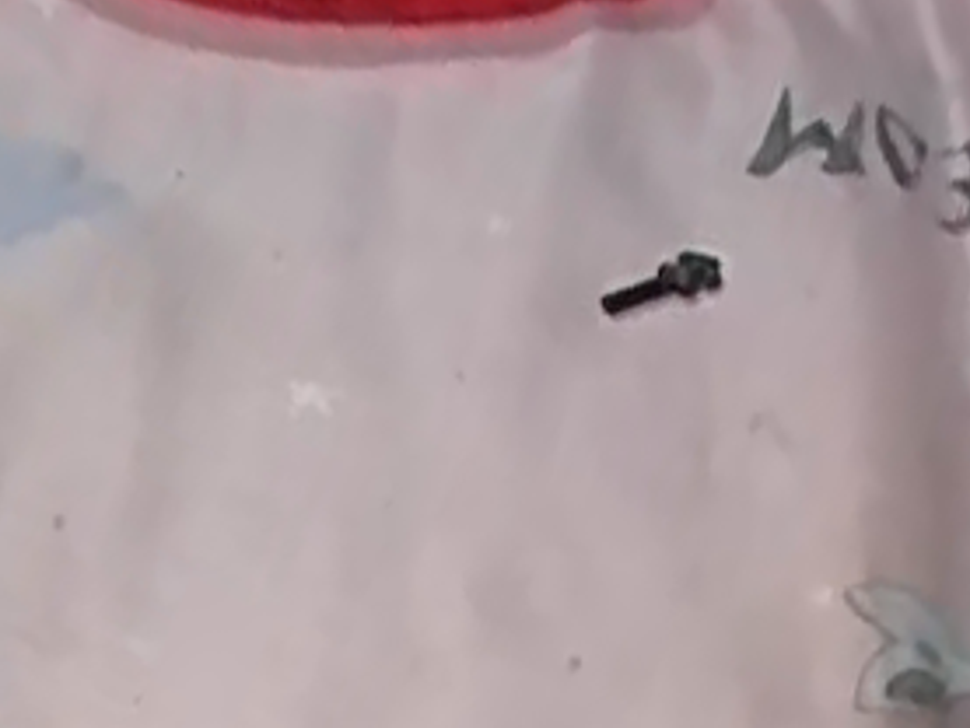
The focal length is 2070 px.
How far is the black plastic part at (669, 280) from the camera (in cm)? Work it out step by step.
Endpoints: (600, 306), (722, 265)
Actual size ~ 2.9 cm
Apparent size = sqrt((722 - 600)**2 + (306 - 265)**2) = 129 px
Depth = focal length * actual size / apparent size = 2070 * 2.9 / 129 = 46.5 cm
